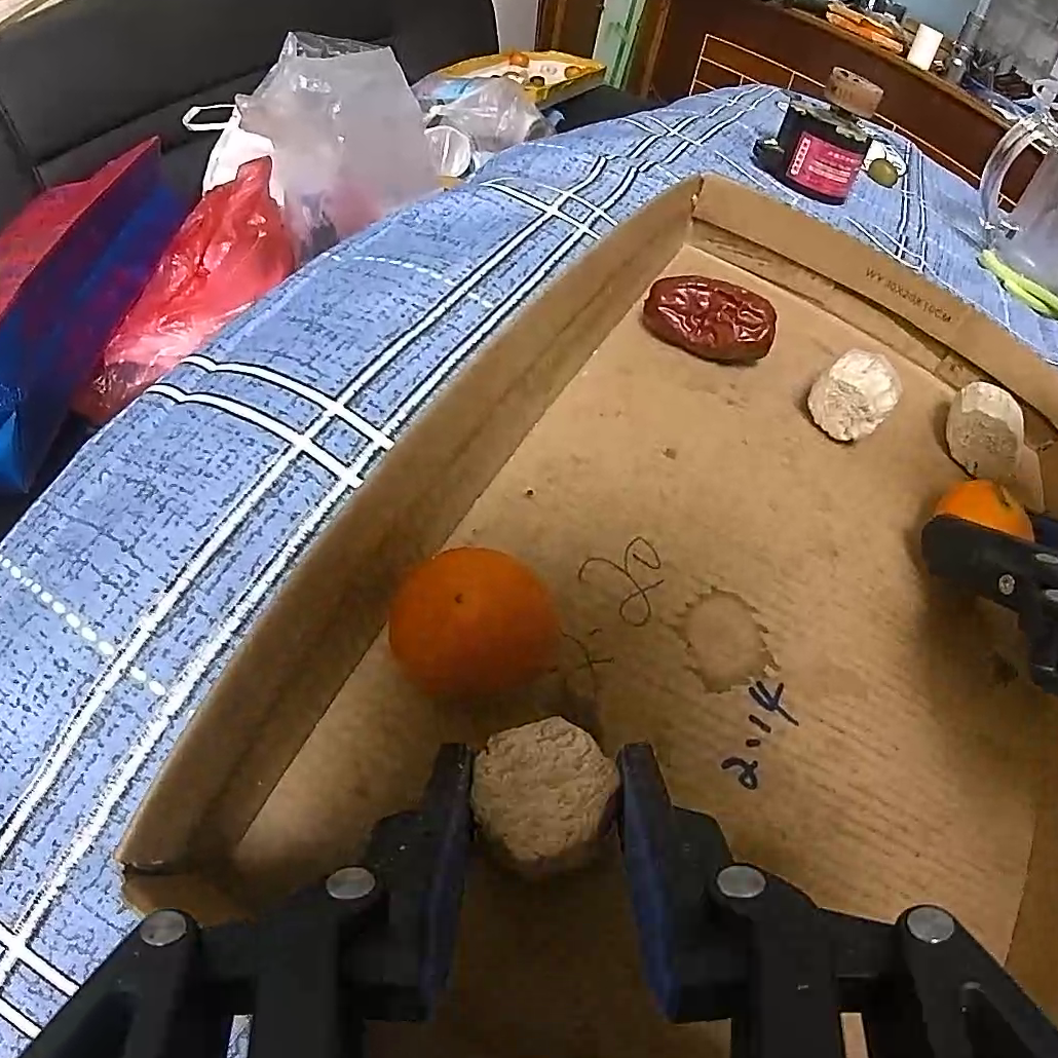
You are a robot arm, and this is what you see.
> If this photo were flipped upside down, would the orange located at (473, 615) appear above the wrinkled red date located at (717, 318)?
yes
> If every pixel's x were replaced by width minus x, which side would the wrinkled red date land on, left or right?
left
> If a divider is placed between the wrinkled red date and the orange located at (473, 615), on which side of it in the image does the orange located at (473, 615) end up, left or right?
left
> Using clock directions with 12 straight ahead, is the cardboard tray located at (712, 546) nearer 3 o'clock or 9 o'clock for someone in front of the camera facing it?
9 o'clock
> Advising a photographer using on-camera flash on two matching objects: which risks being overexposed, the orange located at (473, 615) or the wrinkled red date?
the orange
